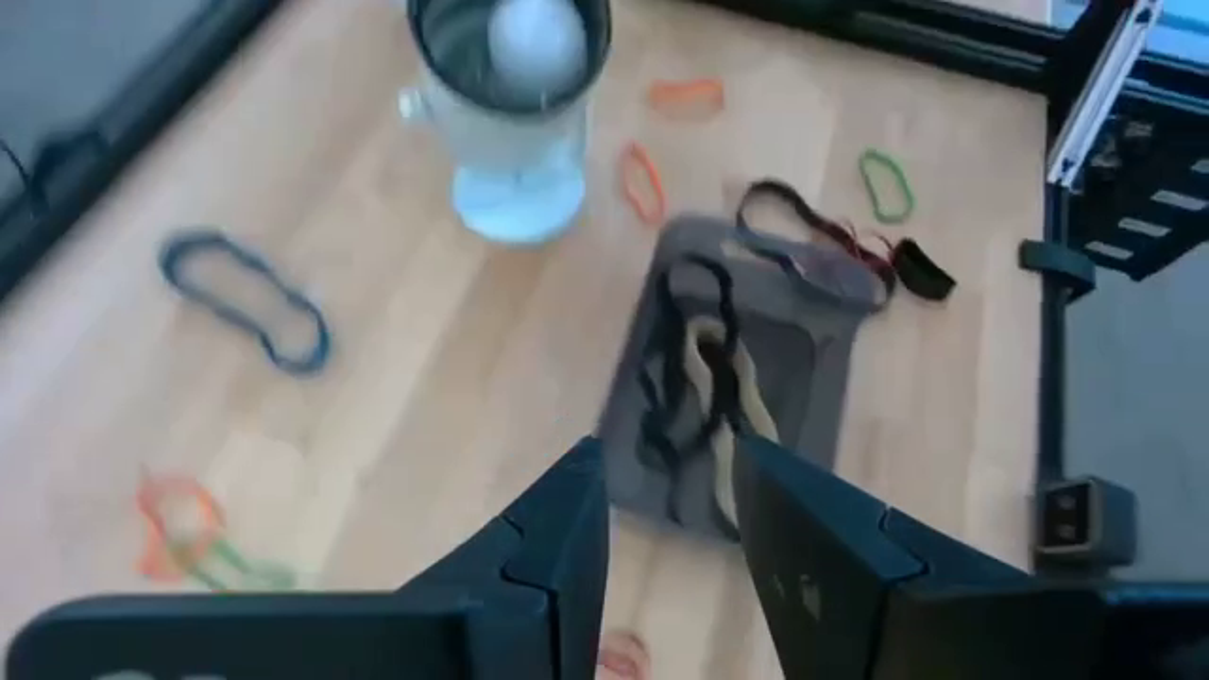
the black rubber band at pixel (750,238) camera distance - 394 mm
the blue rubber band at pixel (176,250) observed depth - 453 mm
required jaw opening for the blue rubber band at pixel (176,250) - 49 mm
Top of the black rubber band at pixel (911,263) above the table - 19 mm
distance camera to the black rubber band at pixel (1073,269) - 483 mm
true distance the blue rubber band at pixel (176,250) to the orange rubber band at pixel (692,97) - 438 mm
